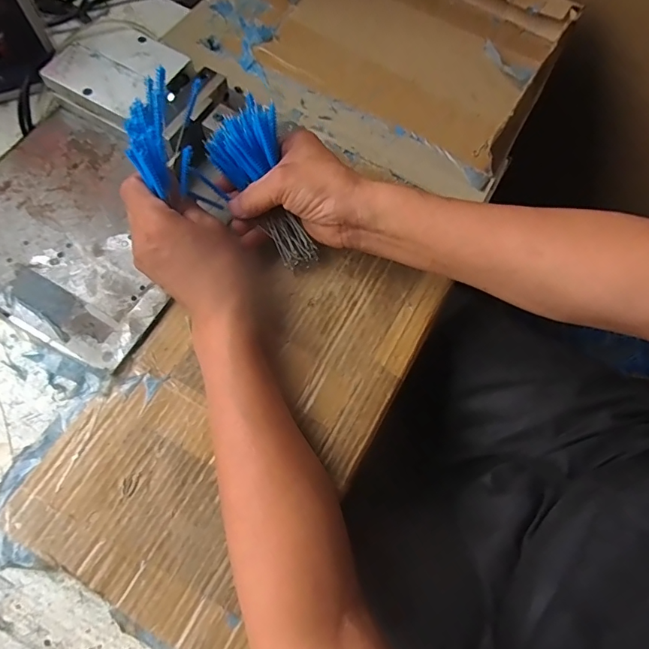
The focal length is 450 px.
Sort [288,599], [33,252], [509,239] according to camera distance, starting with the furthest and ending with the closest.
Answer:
1. [33,252]
2. [509,239]
3. [288,599]

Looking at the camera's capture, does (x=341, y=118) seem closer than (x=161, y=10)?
Yes

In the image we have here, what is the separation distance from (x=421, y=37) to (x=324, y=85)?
0.140m

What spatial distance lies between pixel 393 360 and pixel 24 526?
0.317 m

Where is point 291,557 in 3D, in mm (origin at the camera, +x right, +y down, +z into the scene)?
(-20, 145, 281)

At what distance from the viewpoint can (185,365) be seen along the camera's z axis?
394 millimetres

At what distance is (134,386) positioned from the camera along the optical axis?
38.1cm

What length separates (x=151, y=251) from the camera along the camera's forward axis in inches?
13.28

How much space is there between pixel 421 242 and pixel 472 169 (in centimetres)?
18.6

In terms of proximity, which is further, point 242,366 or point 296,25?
point 296,25

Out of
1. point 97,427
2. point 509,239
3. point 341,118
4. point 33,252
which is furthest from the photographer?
point 341,118

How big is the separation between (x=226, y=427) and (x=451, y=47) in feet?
1.705

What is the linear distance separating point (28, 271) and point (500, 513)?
481 millimetres

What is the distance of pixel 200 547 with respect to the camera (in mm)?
344

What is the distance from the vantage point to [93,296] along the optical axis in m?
0.400

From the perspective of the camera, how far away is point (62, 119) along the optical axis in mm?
469

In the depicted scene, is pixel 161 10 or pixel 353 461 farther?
pixel 161 10

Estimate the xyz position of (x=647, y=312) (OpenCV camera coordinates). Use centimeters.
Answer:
(21.8, -0.8, 30.5)

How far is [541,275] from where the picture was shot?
1.062 ft

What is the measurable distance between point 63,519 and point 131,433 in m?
0.075

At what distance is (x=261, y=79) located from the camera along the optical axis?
1.669ft

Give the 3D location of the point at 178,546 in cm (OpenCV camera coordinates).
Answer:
(-11.1, 16.9, 34.3)

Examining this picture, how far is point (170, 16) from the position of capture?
0.556 metres
